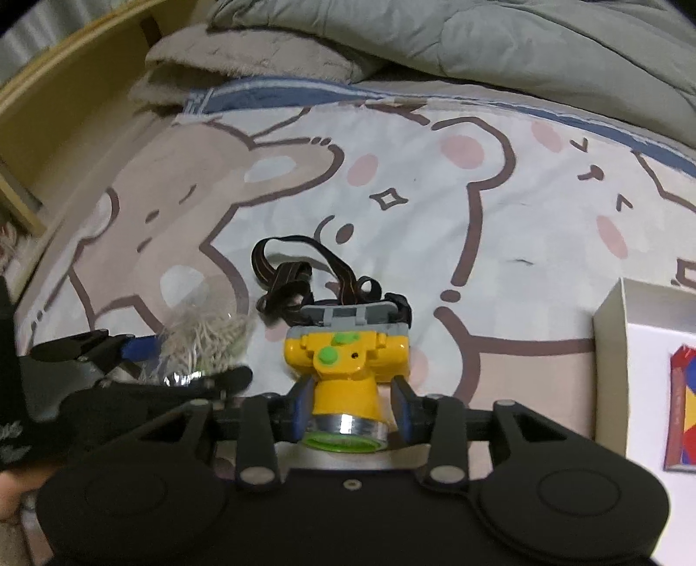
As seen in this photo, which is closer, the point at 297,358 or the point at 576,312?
the point at 297,358

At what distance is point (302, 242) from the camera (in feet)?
0.927

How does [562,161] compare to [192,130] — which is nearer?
[562,161]

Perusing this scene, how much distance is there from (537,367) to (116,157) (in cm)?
72.2

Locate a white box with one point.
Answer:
(643, 361)

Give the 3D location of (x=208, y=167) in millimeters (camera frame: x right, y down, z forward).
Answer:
(-191, -175, 364)

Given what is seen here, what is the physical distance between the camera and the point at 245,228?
30.6 centimetres

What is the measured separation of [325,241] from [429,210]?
0.095 m

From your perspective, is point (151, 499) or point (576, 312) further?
point (576, 312)

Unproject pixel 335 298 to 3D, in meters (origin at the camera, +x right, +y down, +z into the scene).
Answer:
(-0.015, -0.003, 0.245)

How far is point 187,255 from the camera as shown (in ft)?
0.973

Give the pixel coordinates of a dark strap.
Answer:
[304, 278]

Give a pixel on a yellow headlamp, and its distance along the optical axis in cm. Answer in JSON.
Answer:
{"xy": [345, 361], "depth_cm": 14.3}

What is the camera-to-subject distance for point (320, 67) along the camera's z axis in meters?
0.421

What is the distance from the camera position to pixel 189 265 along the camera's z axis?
0.290 meters

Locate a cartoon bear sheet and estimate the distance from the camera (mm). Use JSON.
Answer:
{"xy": [435, 209], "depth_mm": 269}

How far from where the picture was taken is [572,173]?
0.824 feet

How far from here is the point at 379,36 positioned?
38.0 centimetres

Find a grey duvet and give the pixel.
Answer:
(500, 39)

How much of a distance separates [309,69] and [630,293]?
514mm

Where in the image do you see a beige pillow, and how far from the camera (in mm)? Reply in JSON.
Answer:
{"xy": [244, 57], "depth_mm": 392}

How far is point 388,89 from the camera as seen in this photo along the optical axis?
1.476 ft

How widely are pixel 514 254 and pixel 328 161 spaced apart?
21.6cm
